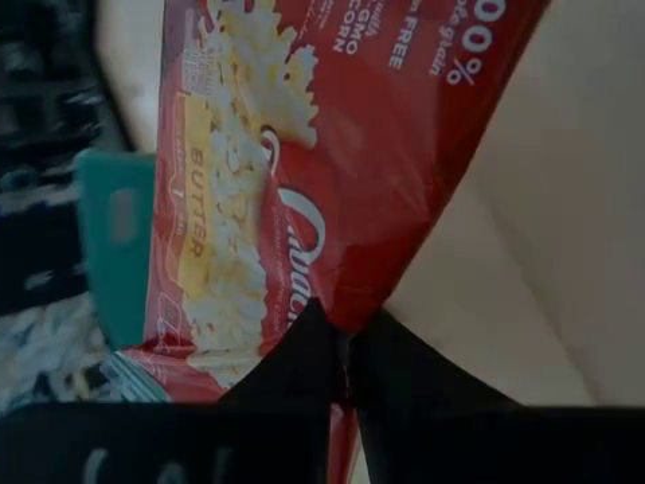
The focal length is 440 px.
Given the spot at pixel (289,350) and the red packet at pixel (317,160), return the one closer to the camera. I'd say the spot at pixel (289,350).
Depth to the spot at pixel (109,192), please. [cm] 34 centimeters from the camera.
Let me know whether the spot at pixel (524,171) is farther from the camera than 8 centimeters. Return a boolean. True
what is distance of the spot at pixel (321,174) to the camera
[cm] Roughly 10 centimeters from the viewpoint.
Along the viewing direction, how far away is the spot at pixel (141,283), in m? Its depth is about 0.41 meters.
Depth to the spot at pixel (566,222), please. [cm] 18 centimeters or so.
